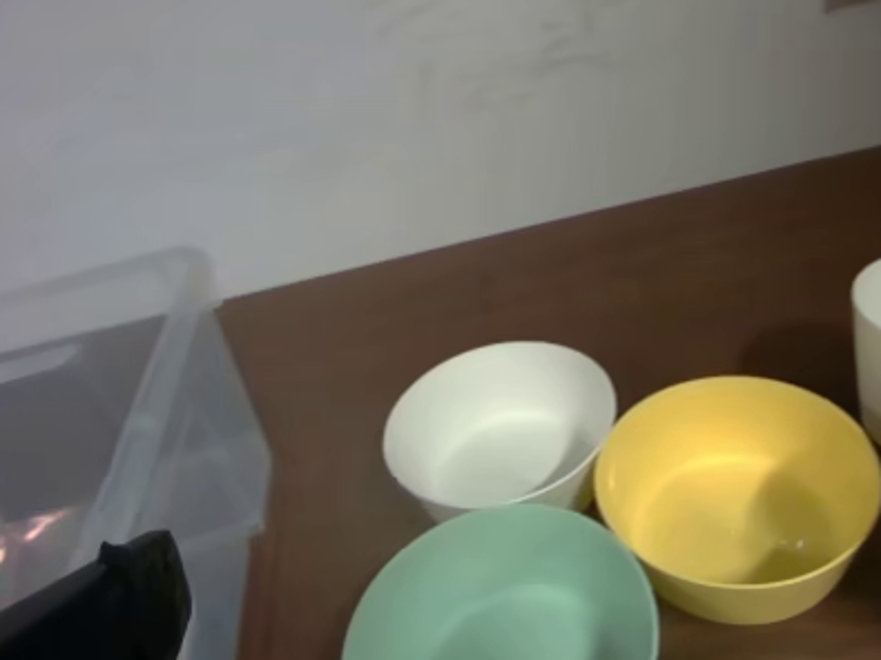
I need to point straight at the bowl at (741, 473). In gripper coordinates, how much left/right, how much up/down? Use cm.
right: 10.3, down: 15.6
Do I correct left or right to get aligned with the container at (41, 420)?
left
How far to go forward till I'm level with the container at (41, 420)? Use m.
0.275
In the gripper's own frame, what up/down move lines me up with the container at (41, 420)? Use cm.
down: 16.1
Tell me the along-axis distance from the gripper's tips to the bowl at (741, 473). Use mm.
223
